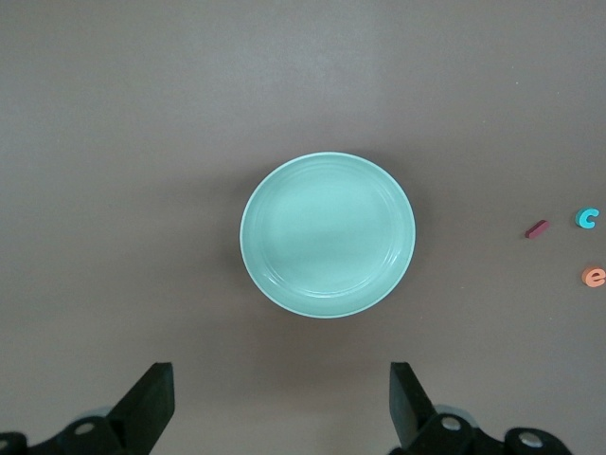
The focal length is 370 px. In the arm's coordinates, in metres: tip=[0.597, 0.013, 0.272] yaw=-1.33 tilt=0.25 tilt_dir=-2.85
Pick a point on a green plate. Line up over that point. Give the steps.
Green plate: pixel (327, 229)
Going straight down, the gripper lands at: (293, 207)
Offset right in the picture ≈ 0.038 m
Offset up in the picture ≈ -0.028 m
Picture right, in the arm's axes = (cos(yaw), sin(yaw)) = (cos(-1.33), sin(-1.33)) = (0.238, -0.971)
Picture up, in the arm's axes = (-sin(yaw), cos(yaw)) = (0.971, 0.238)
Move = offset right * picture right + offset up * picture up = 0.038 * (0.238, -0.971) + (-0.028) * (0.971, 0.238) = (-0.018, -0.044) m
Target = tip + move = (0.597, 0.013) + (-0.018, -0.044) = (0.579, -0.031) m
Length of the move = sqrt((-0.018)^2 + (-0.044)^2) = 0.048 m
Already lined up (within 0.02 m)? 0.048 >= 0.02, so no
